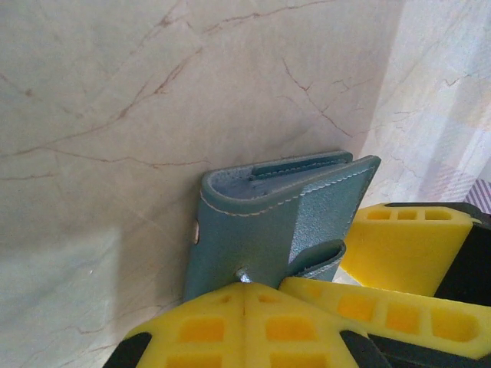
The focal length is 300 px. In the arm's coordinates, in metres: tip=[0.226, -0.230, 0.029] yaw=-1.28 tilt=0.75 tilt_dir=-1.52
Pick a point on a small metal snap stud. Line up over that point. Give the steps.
Small metal snap stud: at (242, 274)
Spot straight below the gripper: (211, 268)
Offset right in the image ≈ 0.001 m
Offset up in the image ≈ 0.010 m
Image right, in the arm's axes = (cos(yaw), sin(yaw)) = (cos(-1.28), sin(-1.28)) = (0.287, -0.958)
Image up, in the arm's axes = (-sin(yaw), cos(yaw)) = (0.958, 0.287)
Move = offset right · image right + offset up · image up = 0.001 · (0.287, -0.958) + 0.010 · (0.958, 0.287) = (0.010, 0.002) m
Goal = tip + move = (0.226, -0.230) + (0.010, 0.002) = (0.236, -0.228) m
Distance to move = √(0.010² + 0.002²) = 0.010 m
Lined up to begin with (within 0.02 m)? 0.010 < 0.02, so yes
